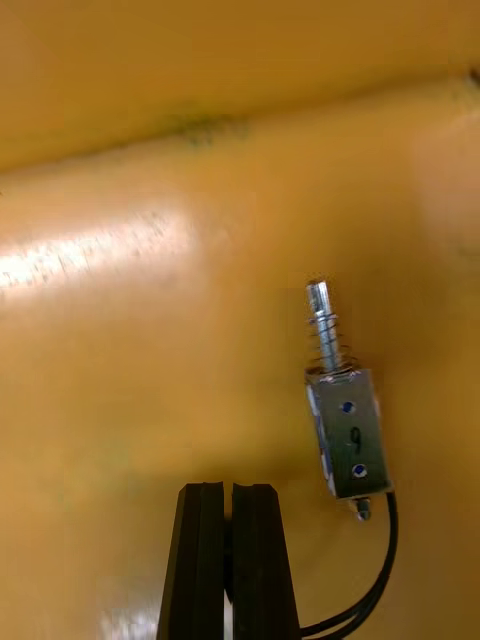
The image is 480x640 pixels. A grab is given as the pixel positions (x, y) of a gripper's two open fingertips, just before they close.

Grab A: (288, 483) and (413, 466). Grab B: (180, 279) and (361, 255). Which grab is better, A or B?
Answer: A

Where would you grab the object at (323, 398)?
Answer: [[268, 424], [412, 395]]

